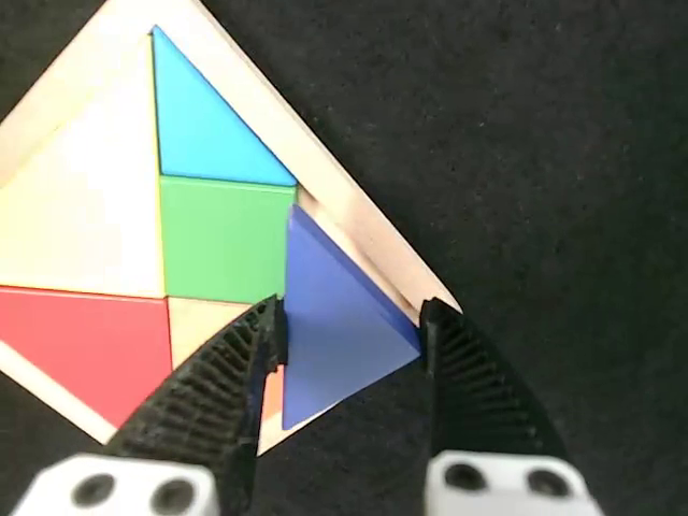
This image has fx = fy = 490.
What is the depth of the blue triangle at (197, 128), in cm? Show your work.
Actual span ≈ 2.4 cm
Opposite edges: (161, 162), (226, 103)
Apparent span = √((226 − 161)² + (162 − 103)²) = 88 px
Depth = focal length × actual span ÷ apparent span = 490 × 2.4 ÷ 88 = 13.4 cm
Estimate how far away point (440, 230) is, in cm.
14.5
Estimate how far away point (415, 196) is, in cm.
14.1
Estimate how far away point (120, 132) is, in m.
0.130
